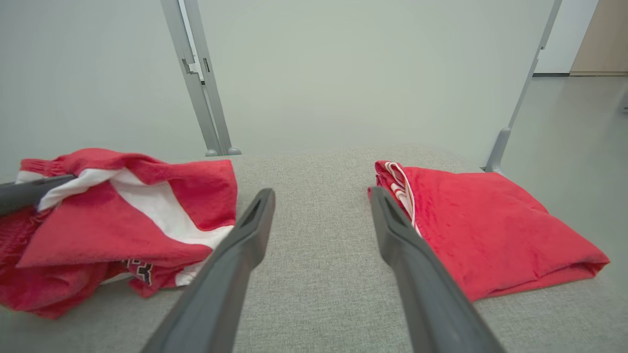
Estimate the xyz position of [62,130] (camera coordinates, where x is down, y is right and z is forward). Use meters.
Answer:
(-0.138, -0.736, 0.691)

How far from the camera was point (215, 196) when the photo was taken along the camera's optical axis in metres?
0.242

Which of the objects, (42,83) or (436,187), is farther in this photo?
(42,83)

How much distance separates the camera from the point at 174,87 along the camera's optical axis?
26.05 inches

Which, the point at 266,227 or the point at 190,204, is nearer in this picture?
the point at 266,227

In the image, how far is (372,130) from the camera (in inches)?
31.14

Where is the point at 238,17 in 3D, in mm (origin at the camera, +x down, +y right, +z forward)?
(-391, -176, 587)

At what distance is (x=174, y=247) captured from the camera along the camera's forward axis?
200 mm

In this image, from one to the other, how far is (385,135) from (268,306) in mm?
706

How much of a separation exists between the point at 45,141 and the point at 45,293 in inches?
33.36

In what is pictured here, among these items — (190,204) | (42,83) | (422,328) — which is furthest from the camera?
(42,83)

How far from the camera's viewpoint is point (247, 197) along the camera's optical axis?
0.327m

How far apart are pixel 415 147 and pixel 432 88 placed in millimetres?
379

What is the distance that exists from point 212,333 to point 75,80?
2.893 ft

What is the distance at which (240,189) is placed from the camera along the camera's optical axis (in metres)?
0.347

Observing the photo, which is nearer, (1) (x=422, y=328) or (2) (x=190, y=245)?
(1) (x=422, y=328)

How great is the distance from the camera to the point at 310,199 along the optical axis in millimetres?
323

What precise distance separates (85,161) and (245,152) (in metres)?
0.616

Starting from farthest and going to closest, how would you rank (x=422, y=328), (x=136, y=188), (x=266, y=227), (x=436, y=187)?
1. (x=436, y=187)
2. (x=136, y=188)
3. (x=266, y=227)
4. (x=422, y=328)

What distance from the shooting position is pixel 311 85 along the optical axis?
27.30 inches

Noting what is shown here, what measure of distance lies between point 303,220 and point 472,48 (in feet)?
2.462

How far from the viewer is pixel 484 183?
0.308 m

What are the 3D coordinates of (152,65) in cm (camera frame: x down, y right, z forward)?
(-29.1, -41.5, 62.6)
